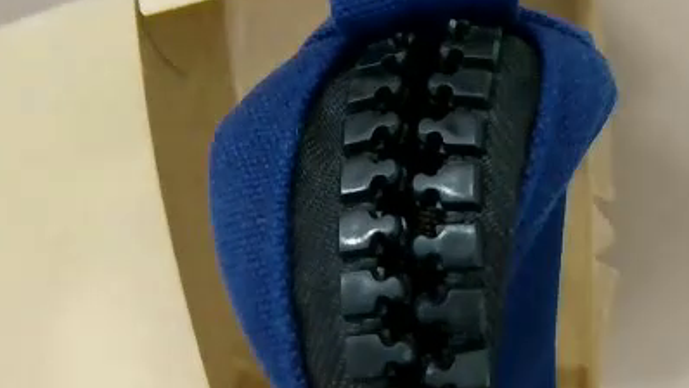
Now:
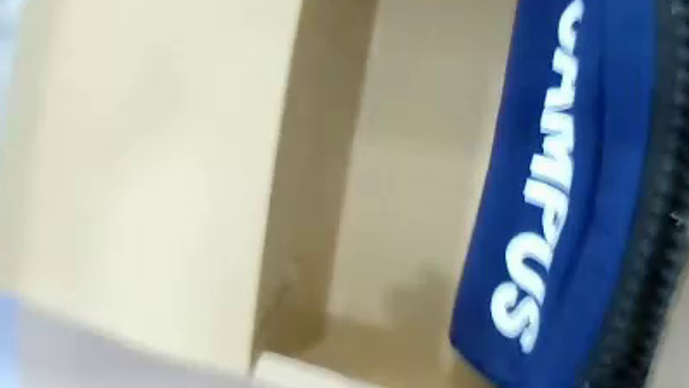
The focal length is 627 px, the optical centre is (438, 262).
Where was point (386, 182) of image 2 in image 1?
hidden
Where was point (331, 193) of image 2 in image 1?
hidden
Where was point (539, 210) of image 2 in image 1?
hidden
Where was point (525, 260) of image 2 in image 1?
hidden
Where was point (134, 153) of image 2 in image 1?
[52, 310]
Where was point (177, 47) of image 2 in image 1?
[49, 200]
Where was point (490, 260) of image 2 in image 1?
hidden
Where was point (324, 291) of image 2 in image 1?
hidden
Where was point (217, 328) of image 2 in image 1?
out of view
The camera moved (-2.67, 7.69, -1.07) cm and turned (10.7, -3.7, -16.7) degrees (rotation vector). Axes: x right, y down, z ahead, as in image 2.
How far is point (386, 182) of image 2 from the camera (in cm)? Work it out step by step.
Match in image 1: hidden, so can't triangulate
Depth by eye ≈ 35.3 cm
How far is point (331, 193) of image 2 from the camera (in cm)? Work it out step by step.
Match in image 1: hidden, so can't triangulate
Depth by eye ≈ 34.4 cm
